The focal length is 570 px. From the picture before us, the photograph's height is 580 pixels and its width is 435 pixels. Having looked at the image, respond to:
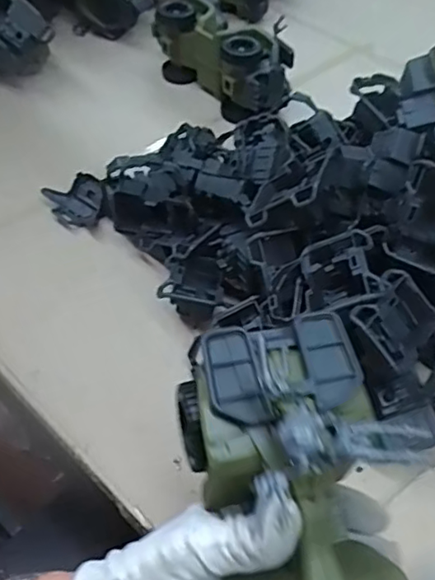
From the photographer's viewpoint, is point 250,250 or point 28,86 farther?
point 28,86

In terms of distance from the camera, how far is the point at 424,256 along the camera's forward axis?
0.397 meters

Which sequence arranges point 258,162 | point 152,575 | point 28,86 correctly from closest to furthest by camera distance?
point 152,575, point 258,162, point 28,86

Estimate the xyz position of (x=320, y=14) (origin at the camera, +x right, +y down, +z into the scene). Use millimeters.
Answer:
(175, -455, 990)

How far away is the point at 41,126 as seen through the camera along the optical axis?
73.9 centimetres

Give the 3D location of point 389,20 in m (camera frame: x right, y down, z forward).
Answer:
(0.301, -0.465, 1.022)

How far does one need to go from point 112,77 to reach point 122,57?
1.46 inches

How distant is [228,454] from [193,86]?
1.911 ft

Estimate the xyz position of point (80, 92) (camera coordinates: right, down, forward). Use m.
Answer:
(-0.166, -0.240, 0.750)

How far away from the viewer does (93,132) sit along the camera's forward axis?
73.5cm

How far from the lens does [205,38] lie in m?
0.674

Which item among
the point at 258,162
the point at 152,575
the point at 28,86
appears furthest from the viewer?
the point at 28,86

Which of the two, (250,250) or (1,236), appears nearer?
(250,250)

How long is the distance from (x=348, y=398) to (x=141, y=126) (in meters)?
0.563

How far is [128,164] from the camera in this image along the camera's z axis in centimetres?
49.1

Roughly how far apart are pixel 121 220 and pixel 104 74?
34.8 centimetres

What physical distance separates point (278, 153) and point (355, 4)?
662 millimetres

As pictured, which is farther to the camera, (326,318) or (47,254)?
(47,254)

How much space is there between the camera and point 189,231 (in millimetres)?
500

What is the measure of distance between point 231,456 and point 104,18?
70.3 centimetres

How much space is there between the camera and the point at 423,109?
403 millimetres

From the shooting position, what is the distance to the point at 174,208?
491 millimetres

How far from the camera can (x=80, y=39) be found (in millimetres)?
811
